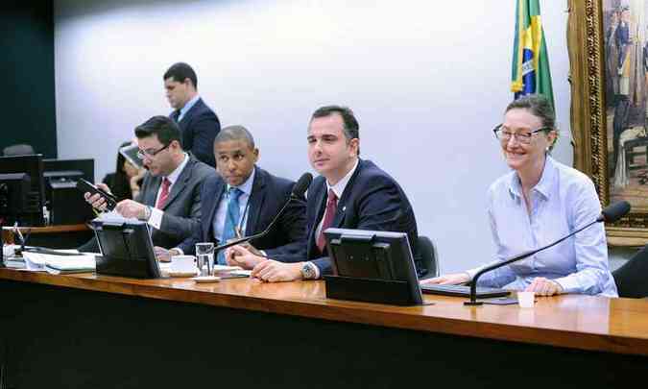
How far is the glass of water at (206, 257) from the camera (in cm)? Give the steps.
Endpoints: (205, 242), (205, 276)
True size: about 12.4 cm
Size in the image = 276 - 242 = 34 px
Focal length: about 990 px
Depth = focal length * true size / size in the image = 990 * 12.4 / 34 = 361.1 cm
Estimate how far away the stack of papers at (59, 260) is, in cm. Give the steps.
Endpoints: (24, 261), (95, 263)
True size: about 29.6 cm
Size in the image = sqrt((95 - 24)^2 + (263 - 261)^2) = 71 px
Depth = focal length * true size / size in the image = 990 * 29.6 / 71 = 412.7 cm
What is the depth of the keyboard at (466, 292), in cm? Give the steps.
Endpoints: (420, 286), (508, 295)
True size: about 26.3 cm
Size in the image = sqrt((508 - 420)^2 + (295 - 286)^2) = 88 px
Depth = focal length * true size / size in the image = 990 * 26.3 / 88 = 295.9 cm
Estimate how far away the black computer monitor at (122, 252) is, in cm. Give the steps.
Endpoints: (95, 268), (160, 268)
True size: about 24.1 cm
Size in the image = 160 - 95 = 65 px
Depth = focal length * true size / size in the image = 990 * 24.1 / 65 = 367.1 cm
